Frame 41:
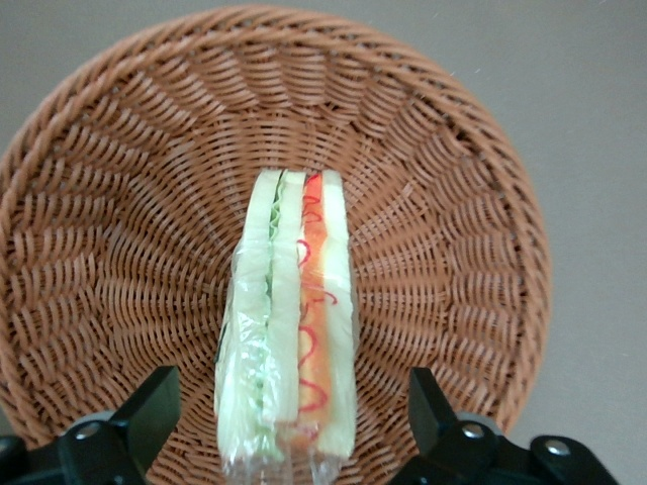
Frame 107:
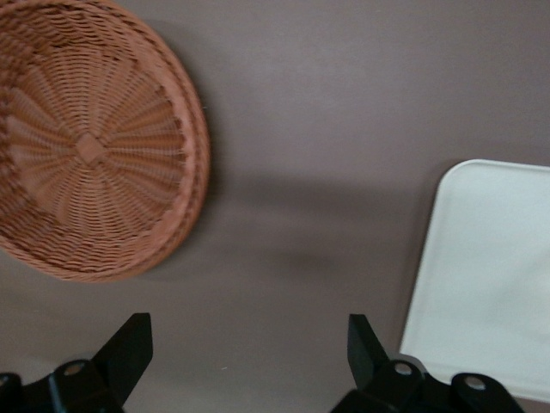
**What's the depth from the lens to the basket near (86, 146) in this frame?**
15 inches.

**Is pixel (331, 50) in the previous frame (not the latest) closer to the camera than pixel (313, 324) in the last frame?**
Yes.

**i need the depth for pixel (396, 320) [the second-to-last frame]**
10 inches.

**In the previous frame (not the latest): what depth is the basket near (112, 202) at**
9 inches.

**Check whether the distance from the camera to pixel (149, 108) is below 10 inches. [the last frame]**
No.

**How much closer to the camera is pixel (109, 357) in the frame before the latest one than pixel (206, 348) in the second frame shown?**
8 inches.

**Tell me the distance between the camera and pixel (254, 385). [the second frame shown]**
18 inches.

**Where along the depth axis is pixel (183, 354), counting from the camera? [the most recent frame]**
18 inches.

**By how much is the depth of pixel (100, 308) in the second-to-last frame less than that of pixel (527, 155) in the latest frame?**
4 inches.

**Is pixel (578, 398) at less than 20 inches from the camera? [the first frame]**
Yes.

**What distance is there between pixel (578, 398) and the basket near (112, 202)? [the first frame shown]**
13 inches.

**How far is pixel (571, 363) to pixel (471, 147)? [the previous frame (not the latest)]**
7 inches.

